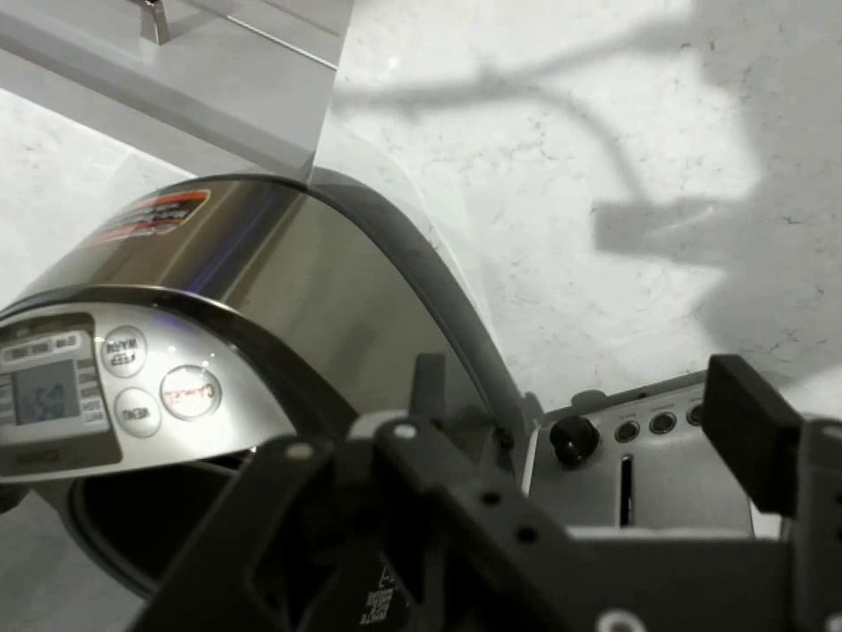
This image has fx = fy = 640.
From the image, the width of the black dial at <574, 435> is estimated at 1.1 inches.
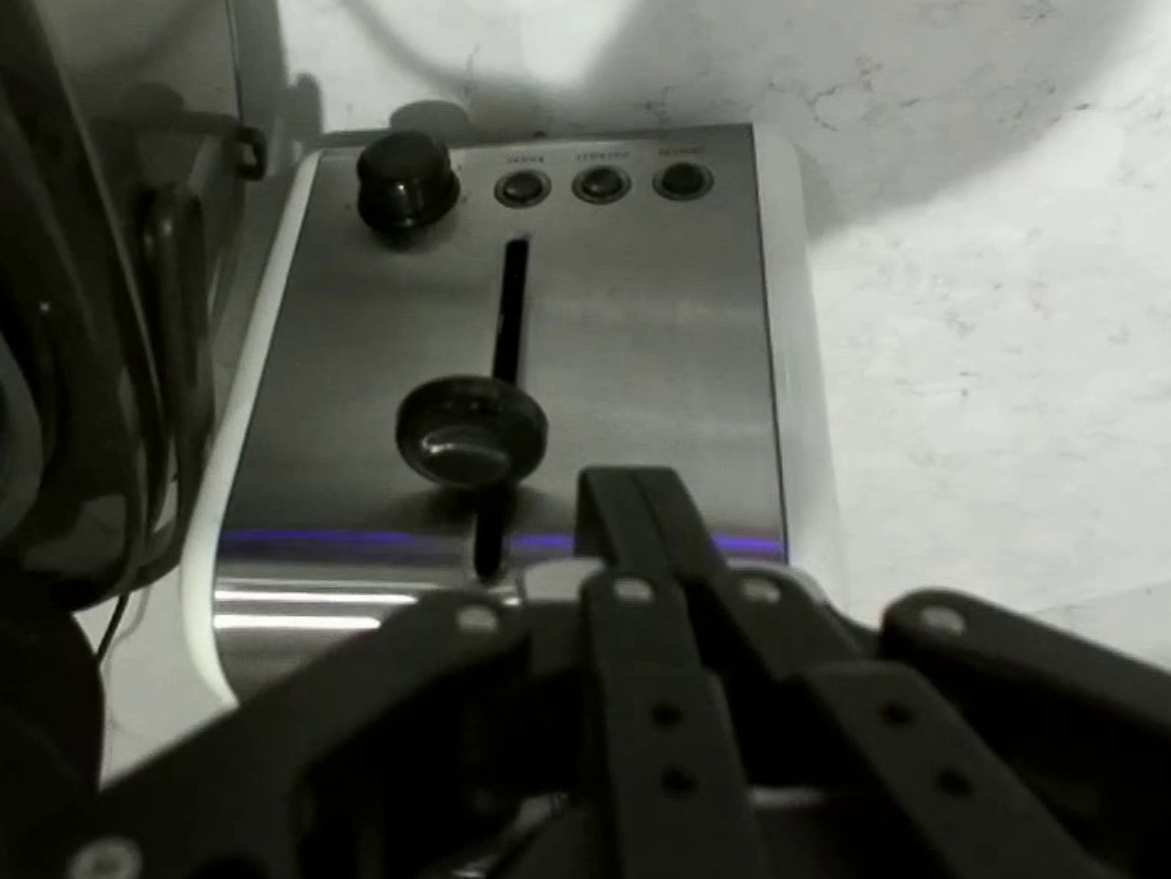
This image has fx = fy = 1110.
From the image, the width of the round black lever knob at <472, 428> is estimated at 1.3 inches.
